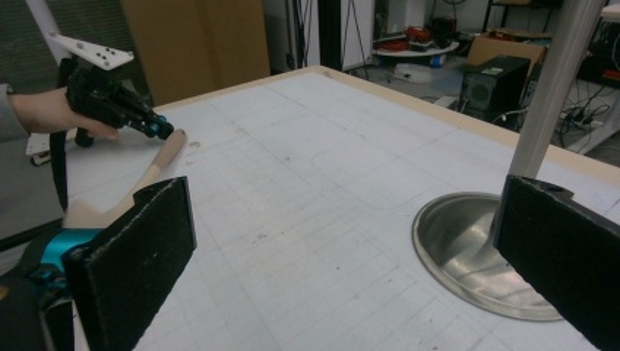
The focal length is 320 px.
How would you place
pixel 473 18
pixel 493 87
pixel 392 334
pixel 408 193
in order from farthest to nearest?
pixel 473 18 → pixel 493 87 → pixel 408 193 → pixel 392 334

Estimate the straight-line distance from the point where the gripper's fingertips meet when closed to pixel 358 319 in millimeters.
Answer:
160

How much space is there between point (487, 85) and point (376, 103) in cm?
127.3

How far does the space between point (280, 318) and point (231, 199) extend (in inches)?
6.42

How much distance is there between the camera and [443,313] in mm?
234

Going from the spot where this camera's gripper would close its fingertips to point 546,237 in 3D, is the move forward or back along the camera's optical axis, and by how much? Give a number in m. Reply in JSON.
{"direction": "back", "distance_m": 0.038}

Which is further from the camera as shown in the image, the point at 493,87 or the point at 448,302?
the point at 493,87

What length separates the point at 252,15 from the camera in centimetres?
189.4

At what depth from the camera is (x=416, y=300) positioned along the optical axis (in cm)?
24.4

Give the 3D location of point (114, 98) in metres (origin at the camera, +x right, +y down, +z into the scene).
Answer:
(-0.277, -0.108, 0.449)

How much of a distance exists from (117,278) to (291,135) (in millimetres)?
440

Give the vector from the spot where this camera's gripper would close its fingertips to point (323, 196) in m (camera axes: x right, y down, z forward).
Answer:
(0.007, 0.018, 0.246)

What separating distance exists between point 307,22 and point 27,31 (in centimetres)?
208.6

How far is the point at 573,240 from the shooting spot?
0.067 meters

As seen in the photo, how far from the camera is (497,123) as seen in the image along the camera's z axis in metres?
1.635

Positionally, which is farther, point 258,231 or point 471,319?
point 258,231

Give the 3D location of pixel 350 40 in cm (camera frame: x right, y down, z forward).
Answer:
(27.0, -89.5, 210.8)

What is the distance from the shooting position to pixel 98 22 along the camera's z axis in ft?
7.299

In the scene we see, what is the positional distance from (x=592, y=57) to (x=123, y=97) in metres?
3.064

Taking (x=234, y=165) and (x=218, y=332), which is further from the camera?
(x=234, y=165)

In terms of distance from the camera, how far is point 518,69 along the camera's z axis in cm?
162.3

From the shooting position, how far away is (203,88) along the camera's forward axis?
1.961 metres

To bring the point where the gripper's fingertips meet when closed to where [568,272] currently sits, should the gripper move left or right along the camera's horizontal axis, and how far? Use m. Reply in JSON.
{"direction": "right", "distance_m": 0.048}

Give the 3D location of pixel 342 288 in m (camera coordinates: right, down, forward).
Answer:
(0.027, 0.092, 0.257)

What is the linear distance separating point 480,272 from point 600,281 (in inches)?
8.60

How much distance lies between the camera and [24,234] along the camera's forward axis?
130.1cm

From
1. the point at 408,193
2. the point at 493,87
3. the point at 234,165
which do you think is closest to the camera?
the point at 408,193
